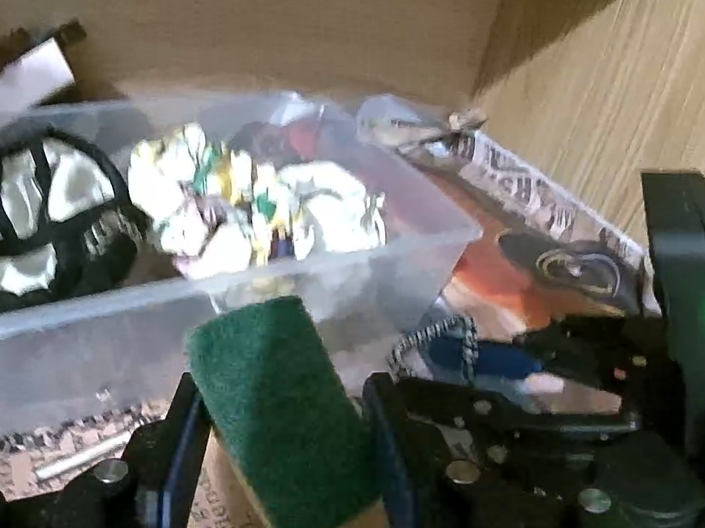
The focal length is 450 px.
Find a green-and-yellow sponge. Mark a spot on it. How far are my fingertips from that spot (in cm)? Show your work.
Where the fingertips would meet: at (286, 394), depth ≈ 13.1 cm
Green-and-yellow sponge: at (281, 415), depth ≈ 10.0 cm
Ahead = object depth - fingertip depth = 10.0 - 13.1 = -3.1 cm
Right of the fingertips ≈ -0.1 cm
Down from the fingertips ≈ -0.3 cm
Total distance = sqrt(ahead^2 + right^2 + down^2) = sqrt((-3.1)^2 + (-0.1)^2 + (-0.3)^2) = 3.1 cm
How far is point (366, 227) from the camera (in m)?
0.208
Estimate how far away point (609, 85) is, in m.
0.306
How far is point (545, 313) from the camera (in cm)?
27.9
